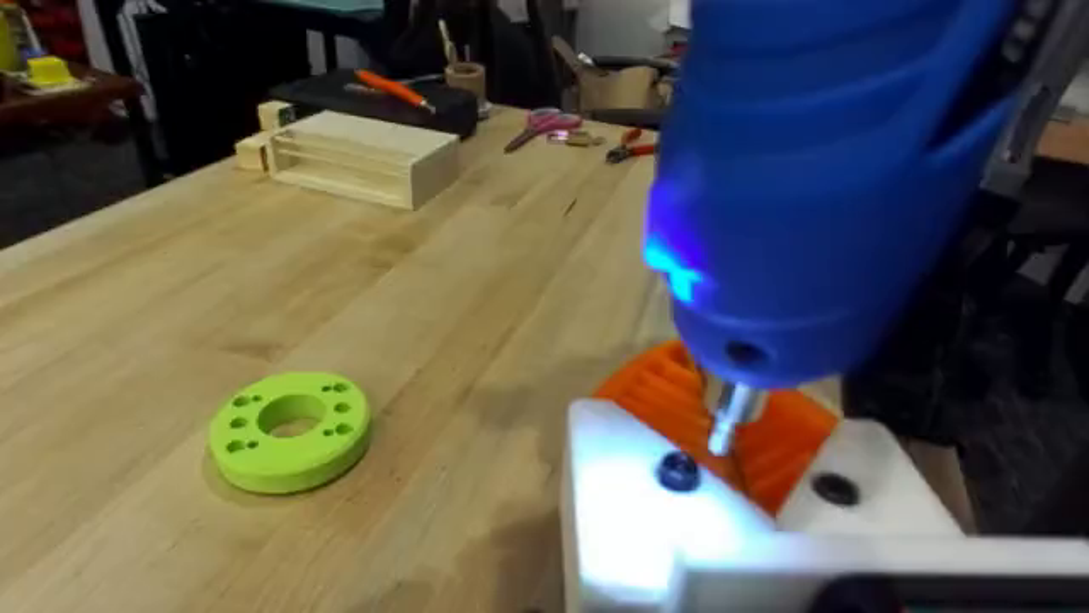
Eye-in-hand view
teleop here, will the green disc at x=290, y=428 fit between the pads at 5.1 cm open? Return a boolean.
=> False
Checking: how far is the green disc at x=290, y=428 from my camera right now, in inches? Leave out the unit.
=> 14.9
